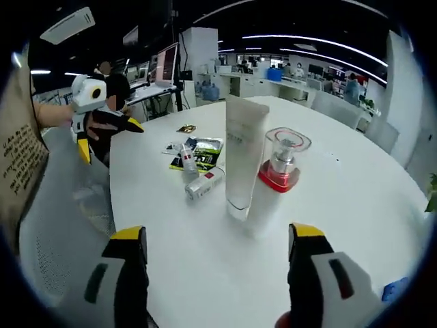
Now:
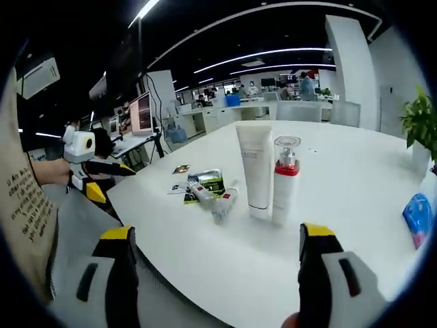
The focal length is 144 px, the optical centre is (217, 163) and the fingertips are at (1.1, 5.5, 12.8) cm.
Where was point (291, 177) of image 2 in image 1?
[276, 192]
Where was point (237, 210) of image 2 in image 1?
[215, 196]
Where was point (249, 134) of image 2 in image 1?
[238, 113]
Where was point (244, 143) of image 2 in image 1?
[230, 121]
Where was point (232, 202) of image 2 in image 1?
[213, 184]
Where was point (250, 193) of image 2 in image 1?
[228, 185]
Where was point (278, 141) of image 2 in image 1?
[272, 135]
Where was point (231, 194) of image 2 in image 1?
[215, 175]
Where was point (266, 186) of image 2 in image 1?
[247, 184]
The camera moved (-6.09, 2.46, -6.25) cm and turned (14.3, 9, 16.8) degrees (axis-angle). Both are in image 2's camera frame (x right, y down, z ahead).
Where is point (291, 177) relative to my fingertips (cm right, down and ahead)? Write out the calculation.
Match in image 1: (276, 192)
Lens distortion: small
With the camera's turn undone = (276, 192) rotated by (-14.3, -9, -16.8) degrees = (265, 213)
Disparity in y = 213 - 177 = 36 px
Pixels from centre = 213 - 163 = 50 px
Depth = (focal length * move down - pixels from centre * move ahead) / disparity = (144 * 2.46 - 50 * (-6.25)) / 36 = (354.24 - (-312.5)) / 36 = 666.74 / 36 = 18.5 cm
Right of the camera ~ 10.6 cm
Down from the camera ~ 2.0 cm
From the fingertips = (right, down, depth) - fingertips = (10.6, 2.0, 18.5) - (1.1, 5.5, 12.8) = (9.5, -3.5, 5.7) cm
Between the fingers? no
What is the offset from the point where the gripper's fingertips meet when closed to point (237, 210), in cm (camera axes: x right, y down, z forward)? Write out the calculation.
Match in image 1: (215, 196)
Lens distortion: small
With the camera's turn undone = (215, 196) rotated by (-14.3, -9, -16.8) degrees = (207, 240)
Disparity in x = 207 - 237 = -30 px
Pixels from centre = 207 - 217 = -10 px
Depth = (focal length * move right - pixels from centre * move ahead) / disparity = (144 * (-6.09) - (-10) * (-6.25)) / (-30) = (-876.96 - 62.5) / (-30) = -939.46 / (-30) = 31.3 cm
Right of the camera ~ 4.7 cm
Down from the camera ~ 10.7 cm
From the fingertips = (right, down, depth) - fingertips = (4.7, 10.7, 31.3) - (1.1, 5.5, 12.8) = (3.6, 5.2, 18.5) cm
Between the fingers? no
